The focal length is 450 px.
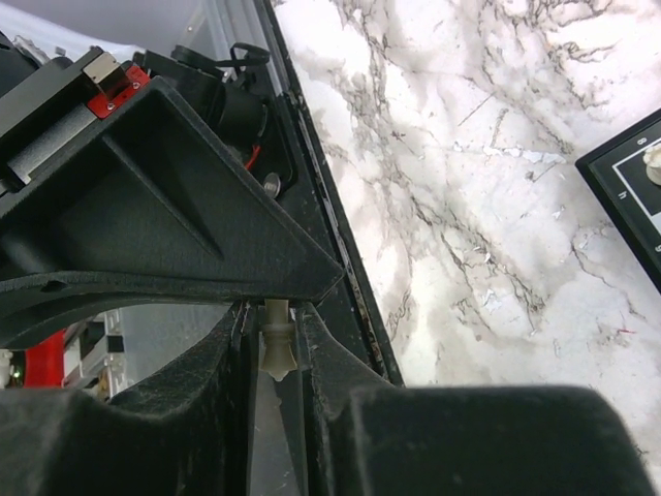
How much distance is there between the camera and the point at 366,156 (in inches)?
15.50

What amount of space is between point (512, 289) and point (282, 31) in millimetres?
383

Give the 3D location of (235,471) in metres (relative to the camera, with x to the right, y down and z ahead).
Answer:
(-0.020, 0.048, 0.093)

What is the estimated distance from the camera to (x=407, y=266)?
35.3 centimetres

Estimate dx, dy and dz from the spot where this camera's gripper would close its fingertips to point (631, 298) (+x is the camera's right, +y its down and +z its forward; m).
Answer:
(0.177, 0.007, 0.101)

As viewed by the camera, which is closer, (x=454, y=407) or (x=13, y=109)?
(x=454, y=407)

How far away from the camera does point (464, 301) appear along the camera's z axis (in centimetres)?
31.6

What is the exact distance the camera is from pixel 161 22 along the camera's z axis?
2.167ft

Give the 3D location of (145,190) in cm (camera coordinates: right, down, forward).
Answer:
(-5.5, -1.7, 12.9)

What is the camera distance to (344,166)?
1.351 feet

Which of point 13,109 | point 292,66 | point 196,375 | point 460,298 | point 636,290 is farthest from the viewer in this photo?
point 292,66

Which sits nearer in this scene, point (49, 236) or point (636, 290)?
point (49, 236)

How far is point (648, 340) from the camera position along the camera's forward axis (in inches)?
9.55

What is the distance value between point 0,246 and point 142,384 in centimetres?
7.5

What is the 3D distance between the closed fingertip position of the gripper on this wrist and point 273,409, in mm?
328

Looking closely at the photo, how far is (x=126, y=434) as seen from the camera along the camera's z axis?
43 millimetres

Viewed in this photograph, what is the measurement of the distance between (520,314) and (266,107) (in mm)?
337

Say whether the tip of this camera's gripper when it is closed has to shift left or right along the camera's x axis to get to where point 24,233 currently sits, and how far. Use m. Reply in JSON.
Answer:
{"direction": "left", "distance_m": 0.068}

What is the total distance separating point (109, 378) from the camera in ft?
2.372

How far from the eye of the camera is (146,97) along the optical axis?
0.124 meters

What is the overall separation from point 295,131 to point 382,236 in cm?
16.5

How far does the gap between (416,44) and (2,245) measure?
339 mm

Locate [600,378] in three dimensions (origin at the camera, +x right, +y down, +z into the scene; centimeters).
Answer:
(14.7, 7.1, 25.5)

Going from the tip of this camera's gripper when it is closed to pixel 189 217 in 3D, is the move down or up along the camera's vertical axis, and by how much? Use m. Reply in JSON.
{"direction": "up", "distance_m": 0.029}

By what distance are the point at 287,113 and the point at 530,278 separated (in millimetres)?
303

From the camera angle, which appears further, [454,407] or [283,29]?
[283,29]

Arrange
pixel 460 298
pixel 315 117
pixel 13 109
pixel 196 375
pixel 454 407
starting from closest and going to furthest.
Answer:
pixel 454 407 → pixel 196 375 → pixel 13 109 → pixel 460 298 → pixel 315 117
